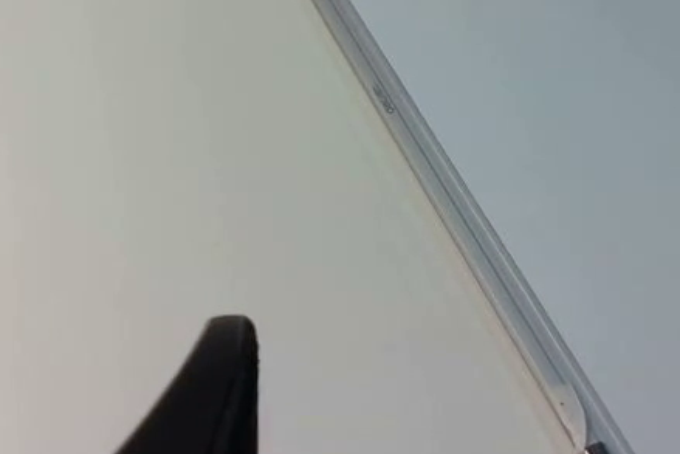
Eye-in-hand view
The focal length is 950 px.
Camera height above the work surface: 382 millimetres
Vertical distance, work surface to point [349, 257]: 0 millimetres
